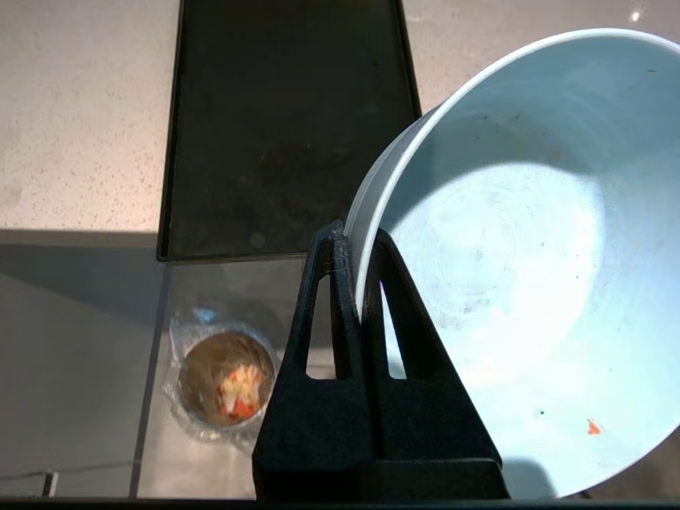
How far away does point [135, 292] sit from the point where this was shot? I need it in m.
0.971 meters

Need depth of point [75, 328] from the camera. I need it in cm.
73.9 centimeters

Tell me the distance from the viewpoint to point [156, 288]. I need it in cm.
108.9 centimeters

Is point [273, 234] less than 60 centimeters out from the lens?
yes

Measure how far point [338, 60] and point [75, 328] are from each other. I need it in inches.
23.8 inches

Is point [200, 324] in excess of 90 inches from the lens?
no

